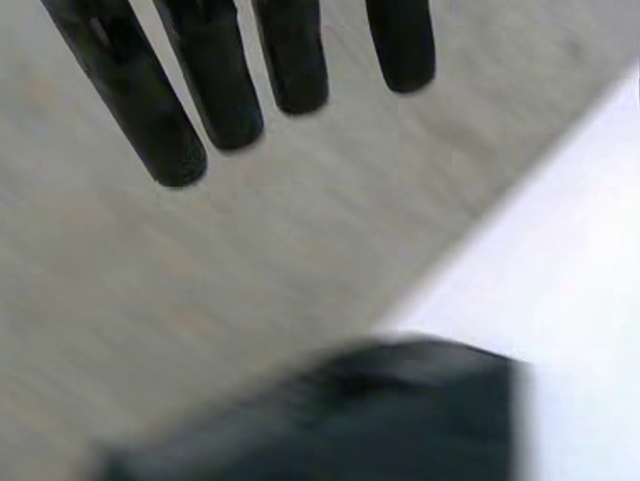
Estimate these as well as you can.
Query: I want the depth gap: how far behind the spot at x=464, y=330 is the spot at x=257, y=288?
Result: 0.105 metres
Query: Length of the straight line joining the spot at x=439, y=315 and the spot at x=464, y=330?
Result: 0.058 metres
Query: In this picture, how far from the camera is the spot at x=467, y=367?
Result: 0.484 metres
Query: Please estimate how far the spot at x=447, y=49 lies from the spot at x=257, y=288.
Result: 0.325 metres
